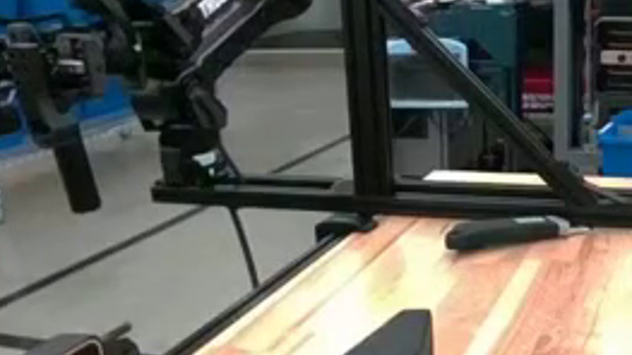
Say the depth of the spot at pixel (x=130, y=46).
It's roughly 80.6 centimetres from the lens.
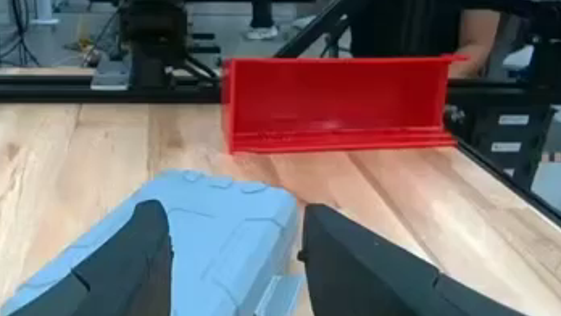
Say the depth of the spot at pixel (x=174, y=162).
It's roughly 54.5 centimetres from the lens.
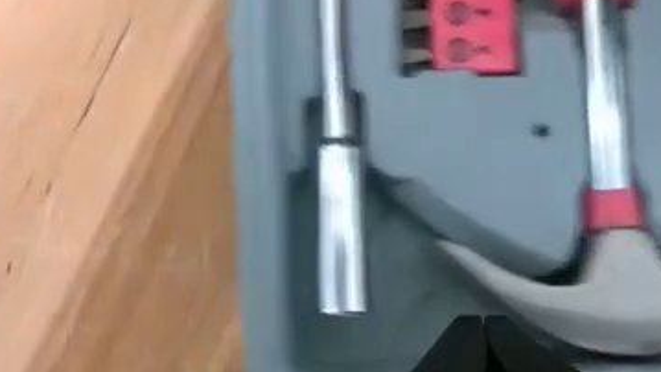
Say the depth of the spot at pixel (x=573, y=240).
It's roughly 12.3 centimetres from the lens.
